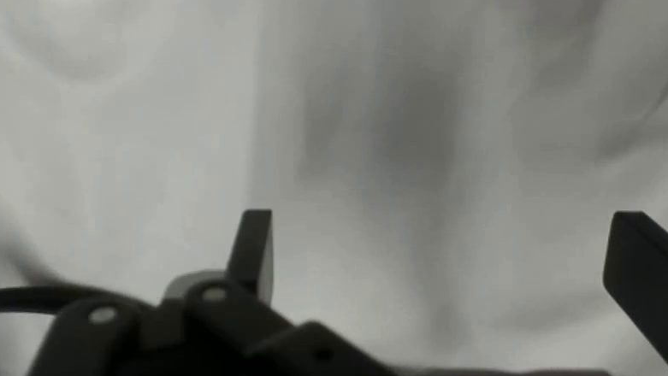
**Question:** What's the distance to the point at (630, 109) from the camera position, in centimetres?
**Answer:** 19.3 cm

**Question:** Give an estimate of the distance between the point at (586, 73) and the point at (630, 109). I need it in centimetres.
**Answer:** 1.9 cm

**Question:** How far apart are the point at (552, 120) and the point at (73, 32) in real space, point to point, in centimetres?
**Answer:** 15.2 cm

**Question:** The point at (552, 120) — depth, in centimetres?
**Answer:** 19.6 cm

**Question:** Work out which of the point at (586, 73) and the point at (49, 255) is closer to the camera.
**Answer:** the point at (586, 73)

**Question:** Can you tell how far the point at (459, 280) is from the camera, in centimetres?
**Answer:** 22.1 cm

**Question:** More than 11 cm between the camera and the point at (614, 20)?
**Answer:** yep

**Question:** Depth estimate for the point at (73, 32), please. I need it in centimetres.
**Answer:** 19.3 cm

